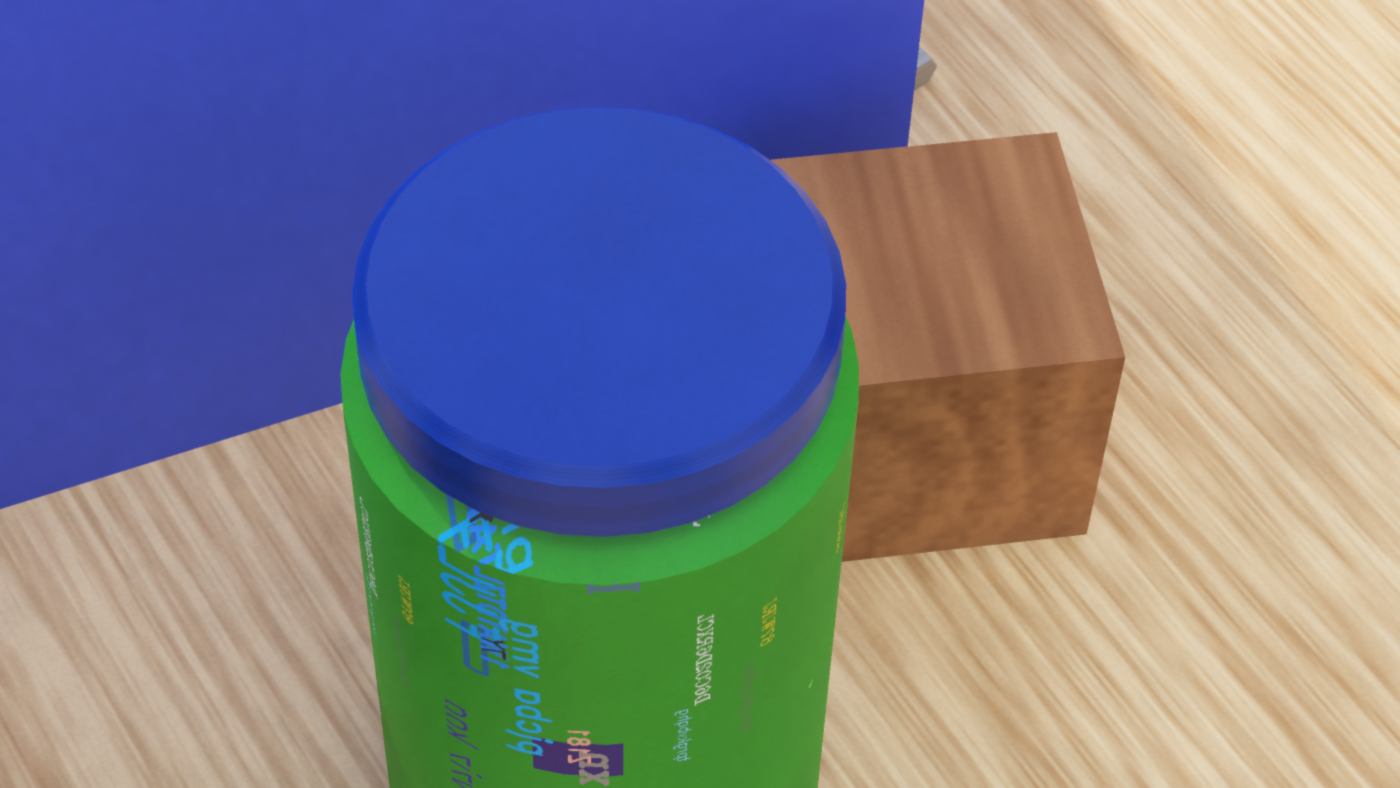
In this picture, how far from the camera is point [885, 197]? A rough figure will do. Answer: Point [885, 197] sits about 53 cm away.
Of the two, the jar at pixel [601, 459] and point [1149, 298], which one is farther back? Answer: The farther one is point [1149, 298].
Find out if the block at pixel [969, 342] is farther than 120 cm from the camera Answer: no
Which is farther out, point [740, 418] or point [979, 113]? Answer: Point [979, 113] is farther.
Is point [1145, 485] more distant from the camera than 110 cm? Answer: no
